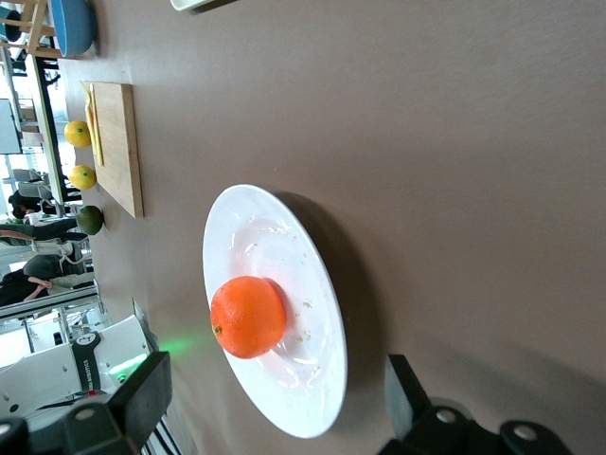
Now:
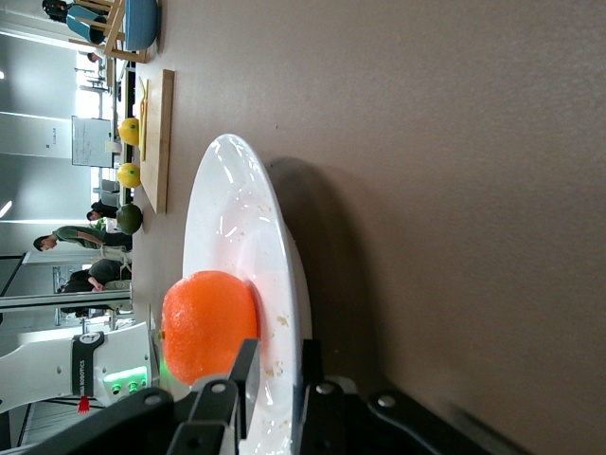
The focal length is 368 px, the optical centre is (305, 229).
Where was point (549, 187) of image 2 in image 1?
[458, 235]
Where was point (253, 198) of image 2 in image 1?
[265, 222]
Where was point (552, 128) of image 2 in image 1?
[457, 208]
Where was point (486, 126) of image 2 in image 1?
[427, 201]
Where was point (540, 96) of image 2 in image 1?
[450, 192]
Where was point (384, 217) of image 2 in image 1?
[373, 241]
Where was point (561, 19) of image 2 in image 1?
[456, 158]
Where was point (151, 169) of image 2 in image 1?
[117, 175]
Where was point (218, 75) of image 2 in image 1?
[201, 109]
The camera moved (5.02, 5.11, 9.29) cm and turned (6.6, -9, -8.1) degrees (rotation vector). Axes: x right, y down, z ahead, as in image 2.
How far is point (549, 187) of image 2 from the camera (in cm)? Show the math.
Same point in image 1: (458, 235)
Lens distortion: small
Without the rotation = (458, 235) rotated by (-6.6, 9, 8.1) degrees = (528, 308)
Shift in y = 308 - 187 = 121 px
Pixels from centre = 308 - 229 = 79 px
Depth = (focal length · move down - pixels from centre · move ahead) / shift = (368 · 5.11 - 79 · 9.29) / 121 = (1880.48 - 733.91) / 121 = 1146.57 / 121 = 9.5 cm
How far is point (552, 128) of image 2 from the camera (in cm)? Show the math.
Same point in image 1: (457, 208)
Lens distortion: small
Without the rotation = (457, 208) rotated by (-6.6, 9, 8.1) degrees = (529, 278)
Shift in y = 278 - 128 = 150 px
Pixels from centre = 278 - 229 = 49 px
Depth = (focal length · move down - pixels from centre · move ahead) / shift = (368 · 5.11 - 49 · 9.29) / 150 = (1880.48 - 455.21) / 150 = 1425.27 / 150 = 9.5 cm
